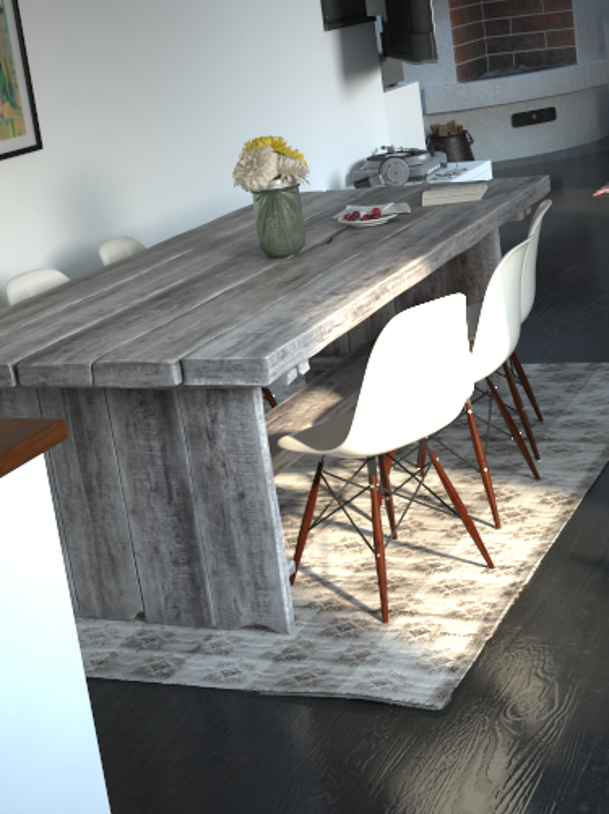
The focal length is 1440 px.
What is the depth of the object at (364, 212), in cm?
499.5
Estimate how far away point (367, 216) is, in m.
4.767
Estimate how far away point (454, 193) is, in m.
5.042
